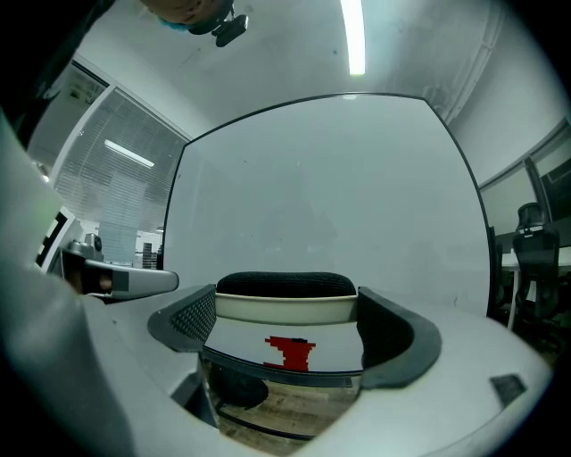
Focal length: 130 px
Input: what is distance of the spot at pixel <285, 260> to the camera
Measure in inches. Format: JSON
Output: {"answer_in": 11.6}
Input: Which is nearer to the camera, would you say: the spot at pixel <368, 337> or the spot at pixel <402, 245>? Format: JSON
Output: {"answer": "spot at pixel <368, 337>"}
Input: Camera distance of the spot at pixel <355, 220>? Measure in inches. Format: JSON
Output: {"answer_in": 10.6}
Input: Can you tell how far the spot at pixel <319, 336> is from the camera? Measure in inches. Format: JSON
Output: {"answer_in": 9.5}
